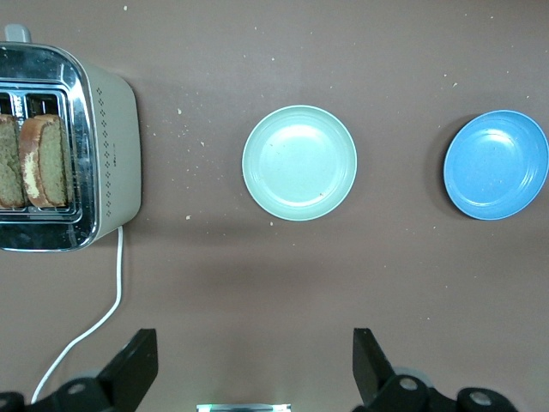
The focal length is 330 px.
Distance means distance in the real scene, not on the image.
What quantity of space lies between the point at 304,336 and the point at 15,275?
55.4 cm

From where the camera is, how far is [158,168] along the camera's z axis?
581mm

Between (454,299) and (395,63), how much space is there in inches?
18.60

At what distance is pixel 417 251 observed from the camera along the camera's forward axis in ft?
2.11

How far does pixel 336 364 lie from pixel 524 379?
1.371ft

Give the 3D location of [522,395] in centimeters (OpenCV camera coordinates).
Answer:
(53.7, 40.5, 72.3)

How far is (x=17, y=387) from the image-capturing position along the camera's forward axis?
25.51 inches

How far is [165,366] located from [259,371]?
7.36 inches

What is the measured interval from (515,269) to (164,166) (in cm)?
70.9

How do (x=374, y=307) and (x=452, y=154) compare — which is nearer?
(x=452, y=154)

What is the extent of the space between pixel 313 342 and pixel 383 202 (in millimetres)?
309

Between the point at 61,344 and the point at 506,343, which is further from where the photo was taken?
the point at 506,343

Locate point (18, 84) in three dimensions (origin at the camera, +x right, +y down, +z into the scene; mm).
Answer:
(-295, -143, 376)

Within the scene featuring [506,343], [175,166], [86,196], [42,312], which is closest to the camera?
[86,196]

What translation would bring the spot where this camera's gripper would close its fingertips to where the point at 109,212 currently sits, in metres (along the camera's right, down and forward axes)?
(-0.217, -0.059, 0.285)

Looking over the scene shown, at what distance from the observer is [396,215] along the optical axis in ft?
2.05

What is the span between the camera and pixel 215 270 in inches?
24.60

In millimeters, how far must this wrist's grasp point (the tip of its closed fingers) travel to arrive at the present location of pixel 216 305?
501

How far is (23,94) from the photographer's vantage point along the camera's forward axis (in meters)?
0.38

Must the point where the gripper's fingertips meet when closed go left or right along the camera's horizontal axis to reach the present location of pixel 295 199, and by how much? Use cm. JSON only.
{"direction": "right", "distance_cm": 4.3}

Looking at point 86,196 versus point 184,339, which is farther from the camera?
point 184,339

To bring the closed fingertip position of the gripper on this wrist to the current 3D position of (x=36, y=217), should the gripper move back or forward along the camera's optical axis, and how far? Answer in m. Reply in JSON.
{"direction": "forward", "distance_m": 0.245}

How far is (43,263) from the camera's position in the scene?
0.60 m

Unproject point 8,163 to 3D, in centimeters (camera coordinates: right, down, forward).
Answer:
(-30.7, -5.3, 37.6)

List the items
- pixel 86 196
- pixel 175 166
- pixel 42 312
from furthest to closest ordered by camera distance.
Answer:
pixel 42 312
pixel 175 166
pixel 86 196

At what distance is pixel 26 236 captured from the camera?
41.4 centimetres

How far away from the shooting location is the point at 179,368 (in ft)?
2.17
